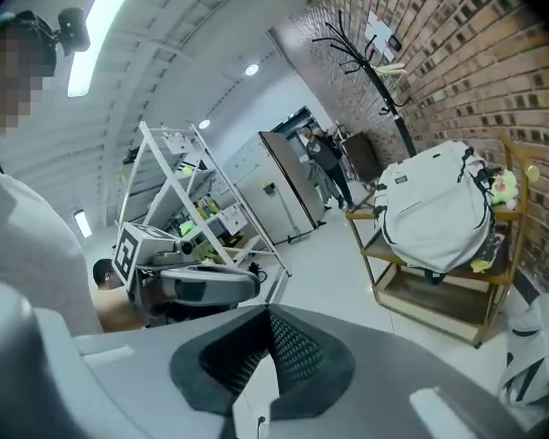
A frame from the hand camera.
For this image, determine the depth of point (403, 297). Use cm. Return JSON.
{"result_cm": 59.8}
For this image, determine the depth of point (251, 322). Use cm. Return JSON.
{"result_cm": 8.0}
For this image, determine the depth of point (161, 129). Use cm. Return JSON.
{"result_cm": 106.0}
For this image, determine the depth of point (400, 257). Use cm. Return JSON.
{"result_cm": 37.0}
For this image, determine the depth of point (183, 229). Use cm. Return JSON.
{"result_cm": 117.7}
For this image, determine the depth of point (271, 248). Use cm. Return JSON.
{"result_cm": 163.8}
